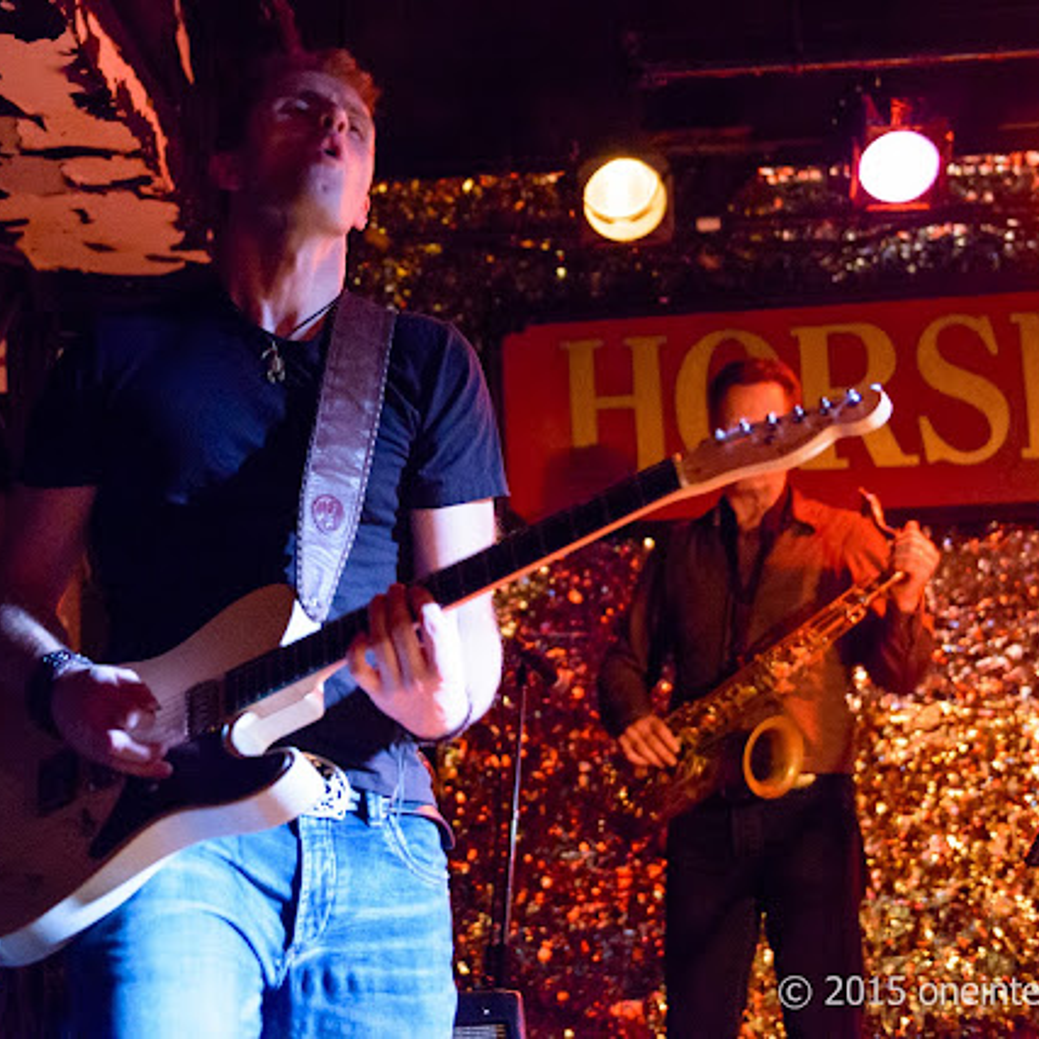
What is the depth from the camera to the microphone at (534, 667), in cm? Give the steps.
Edge pixels: (506, 645), (559, 687)
Actual size across the view ≈ 19.8 cm
Apparent size = sqrt((559 - 506)^2 + (687 - 645)^2) = 68 px
Focal length ≈ 1490 px
Distance = focal length * actual size / apparent size = 1490 * 19.8 / 68 = 433.9 cm
